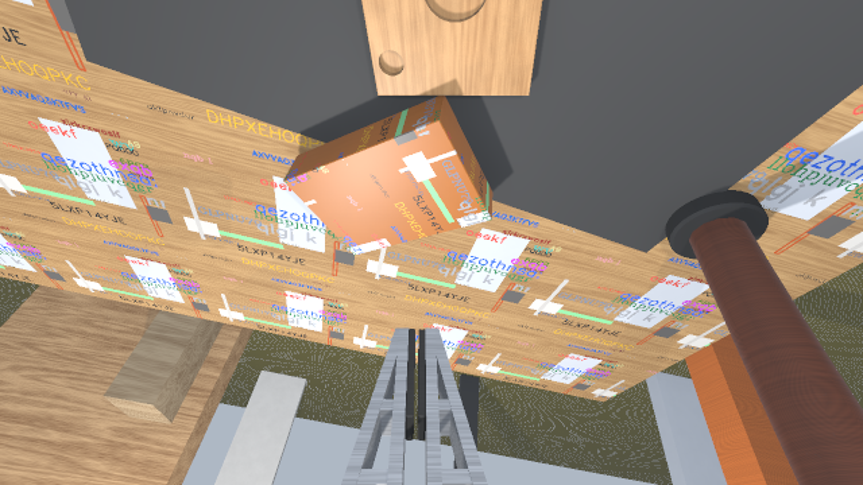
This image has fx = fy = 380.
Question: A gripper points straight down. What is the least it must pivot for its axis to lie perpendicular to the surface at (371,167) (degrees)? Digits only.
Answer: 0

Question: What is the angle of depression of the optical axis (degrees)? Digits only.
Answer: 41

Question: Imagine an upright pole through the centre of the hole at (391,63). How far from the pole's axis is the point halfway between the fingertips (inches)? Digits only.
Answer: 3.1

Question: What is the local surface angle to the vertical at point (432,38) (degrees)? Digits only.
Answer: 90

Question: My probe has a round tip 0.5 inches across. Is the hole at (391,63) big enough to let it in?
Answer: yes

